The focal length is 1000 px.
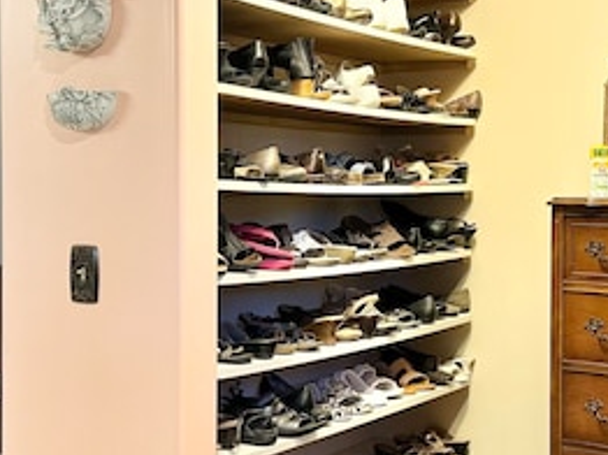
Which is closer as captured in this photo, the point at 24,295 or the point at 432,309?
the point at 24,295

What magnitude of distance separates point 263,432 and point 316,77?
0.91 metres

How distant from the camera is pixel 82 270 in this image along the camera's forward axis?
2250 millimetres

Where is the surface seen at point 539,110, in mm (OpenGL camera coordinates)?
(764, 379, -3216)

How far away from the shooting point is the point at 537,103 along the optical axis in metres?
3.22

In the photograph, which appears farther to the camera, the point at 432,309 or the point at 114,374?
the point at 432,309

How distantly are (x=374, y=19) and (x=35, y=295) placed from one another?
4.03 ft

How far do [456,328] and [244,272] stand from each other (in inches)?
49.3

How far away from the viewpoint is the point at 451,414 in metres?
3.45

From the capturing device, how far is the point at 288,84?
8.31 ft

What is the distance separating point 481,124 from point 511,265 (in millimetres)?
484

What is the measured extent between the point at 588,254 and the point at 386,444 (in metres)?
1.04

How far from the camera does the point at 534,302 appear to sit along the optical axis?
326cm

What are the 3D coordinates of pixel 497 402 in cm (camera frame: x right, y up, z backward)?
(66, -59, -336)

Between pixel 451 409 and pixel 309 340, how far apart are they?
98cm

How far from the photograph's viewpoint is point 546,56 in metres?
3.20

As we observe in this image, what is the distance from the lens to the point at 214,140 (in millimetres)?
2190

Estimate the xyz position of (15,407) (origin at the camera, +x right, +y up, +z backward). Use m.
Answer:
(-0.68, -0.42, -2.40)

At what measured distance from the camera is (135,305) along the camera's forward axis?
2.18 meters

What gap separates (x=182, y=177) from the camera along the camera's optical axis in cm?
210
